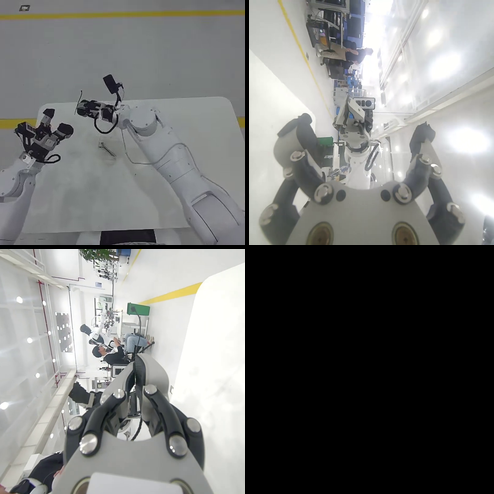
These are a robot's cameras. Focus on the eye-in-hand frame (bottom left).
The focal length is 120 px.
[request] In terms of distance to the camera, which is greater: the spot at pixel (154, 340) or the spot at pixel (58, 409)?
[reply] the spot at pixel (58, 409)
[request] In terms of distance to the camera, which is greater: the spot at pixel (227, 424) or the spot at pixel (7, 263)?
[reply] the spot at pixel (7, 263)
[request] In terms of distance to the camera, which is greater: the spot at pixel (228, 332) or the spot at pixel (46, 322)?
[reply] the spot at pixel (46, 322)
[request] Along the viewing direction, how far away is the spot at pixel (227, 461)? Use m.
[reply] 0.27m
